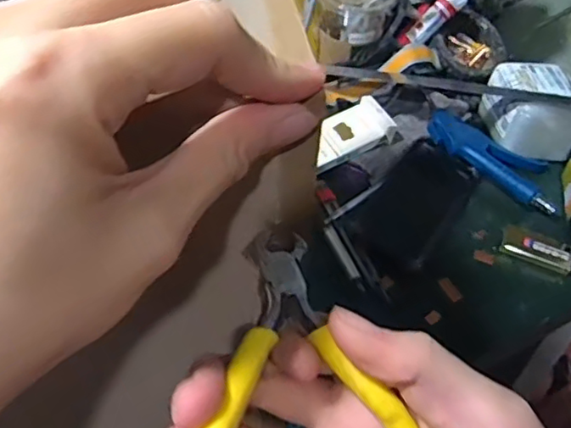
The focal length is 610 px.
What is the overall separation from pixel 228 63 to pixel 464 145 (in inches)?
21.35

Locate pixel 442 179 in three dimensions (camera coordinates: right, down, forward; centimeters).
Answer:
(17.2, -3.8, 64.8)

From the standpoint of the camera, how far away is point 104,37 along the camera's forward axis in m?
0.13

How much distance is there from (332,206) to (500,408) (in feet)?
1.42

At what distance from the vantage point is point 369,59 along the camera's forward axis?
28.75 inches

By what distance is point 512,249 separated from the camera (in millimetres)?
585

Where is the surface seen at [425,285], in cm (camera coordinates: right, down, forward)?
(12.7, 6.4, 54.3)

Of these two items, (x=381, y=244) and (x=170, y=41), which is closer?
(x=170, y=41)

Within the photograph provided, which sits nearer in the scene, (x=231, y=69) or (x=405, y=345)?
(x=231, y=69)

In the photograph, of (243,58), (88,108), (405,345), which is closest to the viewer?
(88,108)

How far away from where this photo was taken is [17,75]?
0.12 meters

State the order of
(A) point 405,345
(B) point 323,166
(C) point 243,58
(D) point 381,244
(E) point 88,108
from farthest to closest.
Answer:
(B) point 323,166, (D) point 381,244, (A) point 405,345, (C) point 243,58, (E) point 88,108

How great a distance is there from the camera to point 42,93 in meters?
0.12

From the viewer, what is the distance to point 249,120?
0.17m

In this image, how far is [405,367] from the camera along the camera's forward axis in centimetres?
18.4

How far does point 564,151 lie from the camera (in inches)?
26.57

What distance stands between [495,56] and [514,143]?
165mm

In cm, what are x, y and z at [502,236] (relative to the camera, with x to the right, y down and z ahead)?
(21.8, 2.2, 59.5)

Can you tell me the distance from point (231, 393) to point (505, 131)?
0.58 metres

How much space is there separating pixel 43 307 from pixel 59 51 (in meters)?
0.06

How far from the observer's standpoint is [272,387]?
20.4cm

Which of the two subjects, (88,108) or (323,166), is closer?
(88,108)

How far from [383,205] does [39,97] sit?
0.49 metres
